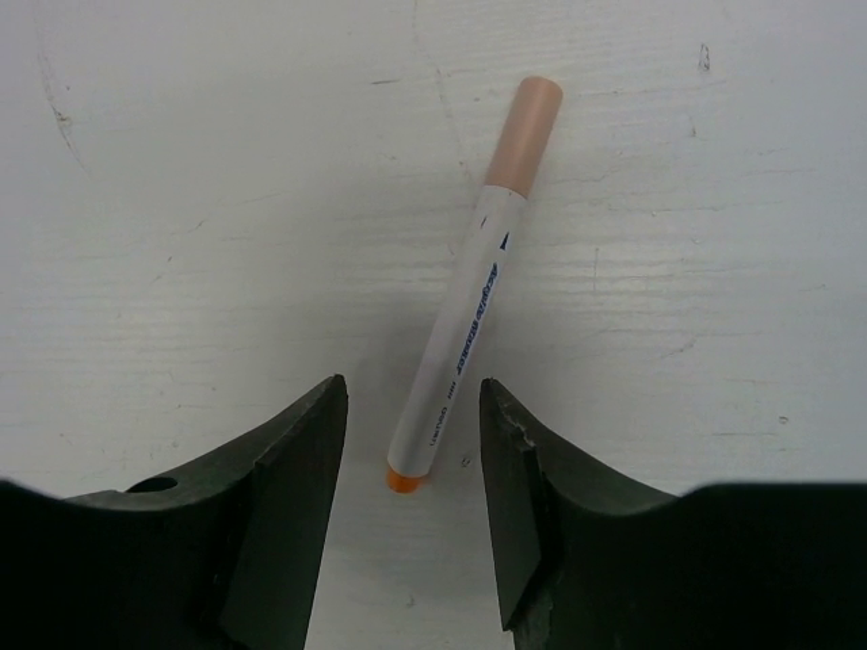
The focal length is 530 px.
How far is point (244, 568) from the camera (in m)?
0.07
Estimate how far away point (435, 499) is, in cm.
16.6
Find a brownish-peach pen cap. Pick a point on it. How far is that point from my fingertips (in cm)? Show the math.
Where the fingertips would meet: pixel (411, 392), depth ≈ 14.9 cm
Brownish-peach pen cap: pixel (534, 109), depth ≈ 14.5 cm
Forward = object depth − fingertip depth = 14.5 − 14.9 = -0.4 cm
Right of the fingertips ≈ 3.4 cm
Down from the fingertips ≈ -7.8 cm
Total distance = √(forward² + right² + down²) = √((-0.4)² + 3.4² + (-7.8)²) = 8.5 cm
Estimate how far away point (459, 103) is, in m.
0.15
